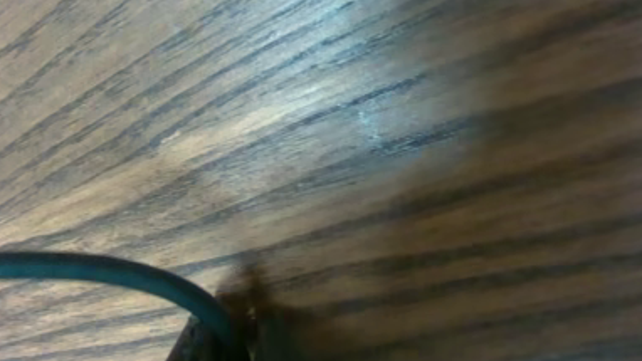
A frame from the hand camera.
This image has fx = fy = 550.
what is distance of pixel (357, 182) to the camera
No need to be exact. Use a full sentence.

In camera coordinates, pixel (357, 182) has a depth of 3 inches.

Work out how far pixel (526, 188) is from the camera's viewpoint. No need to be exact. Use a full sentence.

Looking through the camera, pixel (526, 188) is about 3 inches away.

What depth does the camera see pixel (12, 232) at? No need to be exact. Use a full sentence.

Pixel (12, 232) lies at roughly 4 inches from the camera.

